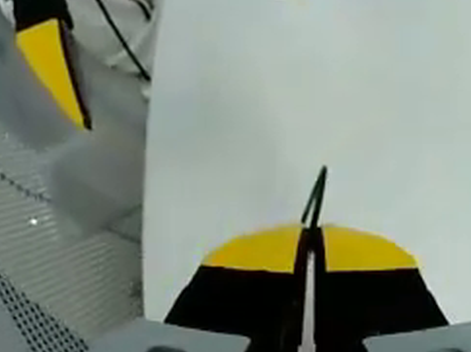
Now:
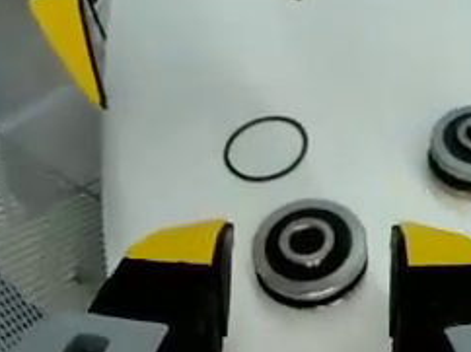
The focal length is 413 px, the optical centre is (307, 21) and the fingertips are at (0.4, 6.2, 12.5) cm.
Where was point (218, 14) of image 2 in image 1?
[257, 36]
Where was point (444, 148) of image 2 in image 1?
out of view
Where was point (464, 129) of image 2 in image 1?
out of view
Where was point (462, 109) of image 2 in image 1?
out of view
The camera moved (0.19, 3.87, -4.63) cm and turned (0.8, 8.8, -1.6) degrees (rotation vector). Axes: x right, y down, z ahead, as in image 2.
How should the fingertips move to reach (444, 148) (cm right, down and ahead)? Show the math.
Match in image 1: out of view, so can't triangulate
Estimated depth: about 15.7 cm
Right of the camera: about 5.6 cm
Down from the camera: about 5.2 cm
Offset = (right, down, depth) - fingertips = (5.6, 5.2, 15.7) - (0.4, 6.2, 12.5) = (5.2, -1.0, 3.2) cm
Between the fingers? no
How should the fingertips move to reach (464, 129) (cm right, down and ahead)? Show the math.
Match in image 1: out of view, so can't triangulate
Estimated depth: about 16.1 cm
Right of the camera: about 6.6 cm
Down from the camera: about 4.6 cm
Offset = (right, down, depth) - fingertips = (6.6, 4.6, 16.1) - (0.4, 6.2, 12.5) = (6.2, -1.6, 3.6) cm
Between the fingers? no
